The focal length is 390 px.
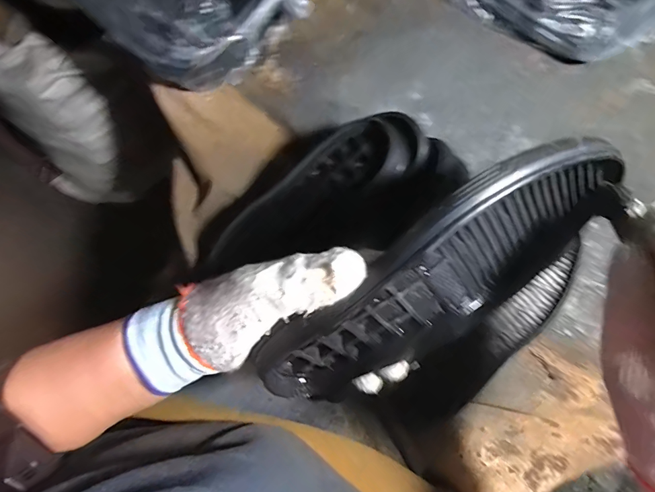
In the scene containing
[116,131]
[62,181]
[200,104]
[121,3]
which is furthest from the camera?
[62,181]

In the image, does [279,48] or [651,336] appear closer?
[651,336]

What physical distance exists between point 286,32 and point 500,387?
1.662 ft

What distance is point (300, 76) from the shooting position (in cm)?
48.8

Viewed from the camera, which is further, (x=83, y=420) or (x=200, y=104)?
(x=200, y=104)

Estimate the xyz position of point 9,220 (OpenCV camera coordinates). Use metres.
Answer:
(-0.840, -0.067, 1.136)

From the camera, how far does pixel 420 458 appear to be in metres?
0.395

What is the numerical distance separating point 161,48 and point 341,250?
0.348 m

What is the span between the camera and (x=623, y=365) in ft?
0.581

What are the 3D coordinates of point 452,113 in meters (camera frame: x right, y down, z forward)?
(0.157, -0.163, 0.471)

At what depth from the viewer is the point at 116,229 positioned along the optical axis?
1.220 meters

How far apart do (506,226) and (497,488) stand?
1.147 ft

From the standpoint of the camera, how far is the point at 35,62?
674mm

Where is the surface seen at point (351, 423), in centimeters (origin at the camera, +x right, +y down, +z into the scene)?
(2.9, 20.2, 43.9)

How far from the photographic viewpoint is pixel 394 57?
0.493 meters

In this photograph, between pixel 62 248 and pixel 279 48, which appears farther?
pixel 62 248

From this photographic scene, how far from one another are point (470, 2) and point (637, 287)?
45.2 cm

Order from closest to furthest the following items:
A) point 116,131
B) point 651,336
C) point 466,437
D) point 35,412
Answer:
point 651,336, point 35,412, point 466,437, point 116,131

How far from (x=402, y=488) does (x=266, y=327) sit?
24.9cm

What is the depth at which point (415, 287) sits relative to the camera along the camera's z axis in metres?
0.234

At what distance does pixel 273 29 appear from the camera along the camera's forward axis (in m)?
0.495

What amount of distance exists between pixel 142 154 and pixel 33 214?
1.615 ft

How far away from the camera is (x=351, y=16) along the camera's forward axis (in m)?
0.499
